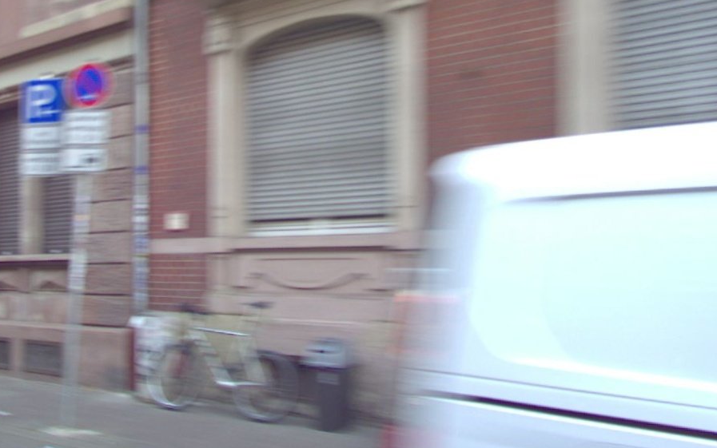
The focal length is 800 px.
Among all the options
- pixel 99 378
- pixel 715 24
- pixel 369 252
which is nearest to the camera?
pixel 715 24

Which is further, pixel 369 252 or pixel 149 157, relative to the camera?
pixel 149 157

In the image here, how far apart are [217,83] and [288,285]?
2.19 meters

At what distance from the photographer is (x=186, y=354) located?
7620mm

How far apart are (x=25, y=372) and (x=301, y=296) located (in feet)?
13.5

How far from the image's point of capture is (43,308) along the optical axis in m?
9.21

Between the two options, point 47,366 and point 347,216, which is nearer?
point 347,216

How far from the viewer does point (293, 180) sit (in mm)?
7833

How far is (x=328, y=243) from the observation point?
288 inches

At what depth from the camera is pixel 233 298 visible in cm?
784

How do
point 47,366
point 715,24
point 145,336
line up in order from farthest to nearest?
point 47,366 > point 145,336 > point 715,24

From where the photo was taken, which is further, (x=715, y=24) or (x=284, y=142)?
(x=284, y=142)

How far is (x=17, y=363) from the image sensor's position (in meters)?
9.36

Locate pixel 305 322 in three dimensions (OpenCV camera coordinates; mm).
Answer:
(-487, 884, 7384)

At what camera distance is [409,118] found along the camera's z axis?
6960mm

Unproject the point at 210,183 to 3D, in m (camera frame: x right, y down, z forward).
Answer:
(-1.52, -0.41, 8.12)

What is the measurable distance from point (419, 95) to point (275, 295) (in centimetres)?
221

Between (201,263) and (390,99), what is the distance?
2.52 metres

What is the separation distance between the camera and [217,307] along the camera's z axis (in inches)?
312

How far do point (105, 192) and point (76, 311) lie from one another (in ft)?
4.62

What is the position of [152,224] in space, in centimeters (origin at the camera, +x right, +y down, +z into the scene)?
(-225, 0, 857)

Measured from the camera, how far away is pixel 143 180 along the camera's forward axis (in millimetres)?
8570

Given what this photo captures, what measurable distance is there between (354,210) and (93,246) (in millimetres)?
3285
